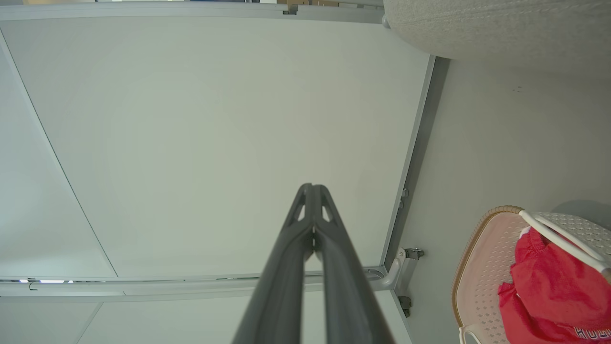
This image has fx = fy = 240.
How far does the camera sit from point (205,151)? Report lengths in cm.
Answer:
Point (205,151) lies at roughly 76.5 centimetres from the camera.
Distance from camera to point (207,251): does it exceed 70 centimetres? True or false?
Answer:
True
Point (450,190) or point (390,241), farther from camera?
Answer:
When point (450,190) and point (390,241) are compared by camera distance, the farther is point (390,241).
